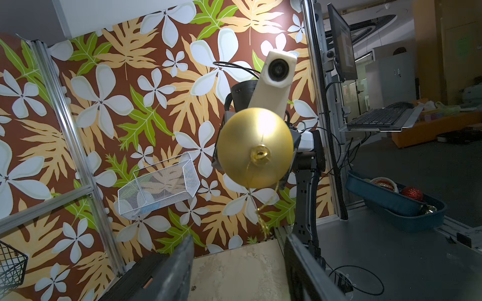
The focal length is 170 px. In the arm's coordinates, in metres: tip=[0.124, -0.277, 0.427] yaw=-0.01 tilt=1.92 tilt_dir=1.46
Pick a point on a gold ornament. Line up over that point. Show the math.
Gold ornament: pixel (255, 141)
Where the gripper would land: below the picture
Gap right in the picture ≈ 0.023 m
Gap up in the picture ≈ 0.018 m
Picture right, in the arm's axes = (cos(yaw), sin(yaw)) = (cos(-0.01), sin(-0.01)) = (1.000, -0.010)
Picture up, in the arm's axes = (-sin(yaw), cos(yaw)) = (0.010, 1.000)
Move = gap right × picture right + gap up × picture up = 0.023 × (1.000, -0.010) + 0.018 × (0.010, 1.000) = (0.023, 0.018) m
Goal = tip + move = (0.124, -0.277) + (0.023, 0.018) = (0.147, -0.259) m
Distance to move = √(0.023² + 0.018²) = 0.029 m
Lined up before the move (within 0.02 m)? 0.029 ≥ 0.02, so no
